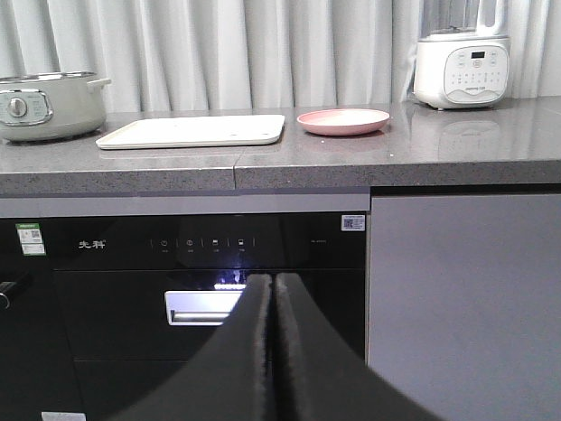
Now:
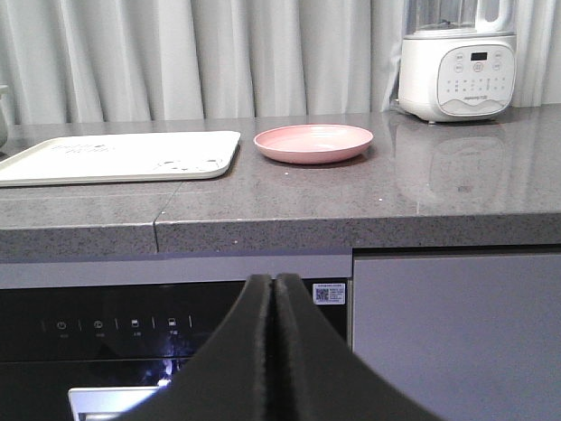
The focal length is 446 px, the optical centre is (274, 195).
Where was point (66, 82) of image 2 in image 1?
[141, 79]
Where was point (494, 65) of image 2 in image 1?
[491, 62]
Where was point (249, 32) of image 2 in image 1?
[291, 37]
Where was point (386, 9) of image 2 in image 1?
[404, 17]
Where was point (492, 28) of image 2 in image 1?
[490, 32]
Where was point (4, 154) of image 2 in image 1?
[102, 132]
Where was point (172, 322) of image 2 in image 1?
[241, 242]
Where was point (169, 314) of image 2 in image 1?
[239, 236]
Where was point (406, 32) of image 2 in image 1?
[421, 36]
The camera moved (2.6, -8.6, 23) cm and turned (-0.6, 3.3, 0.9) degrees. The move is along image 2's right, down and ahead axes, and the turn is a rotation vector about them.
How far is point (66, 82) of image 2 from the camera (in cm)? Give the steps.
In image 1: (141, 79)
Lens distortion: small
Without the rotation = (141, 79) rotated by (0.6, -3.3, -0.9) degrees = (110, 74)
Disparity in x = 110 - 66 = 44 px
Pixels from centre = 110 - 274 = -164 px
Depth = (focal length * move right - pixels from centre * move ahead) / disparity = (446 * 2.6 - (-164) * 23) / 44 = (1159.6 - (-3772)) / 44 = 4931.6 / 44 = 112.1 cm
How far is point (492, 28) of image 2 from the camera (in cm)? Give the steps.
In image 1: (490, 32)
Lens distortion: small
Without the rotation = (490, 32) rotated by (0.6, -3.3, -0.9) degrees = (457, 28)
Disparity in x = 457 - 492 = -35 px
Pixels from centre = 457 - 274 = 183 px
Depth = (focal length * move right - pixels from centre * move ahead) / disparity = (446 * 2.6 - 183 * 23) / (-35) = (1159.6 - 4209) / (-35) = -3049.4 / (-35) = 87.1 cm
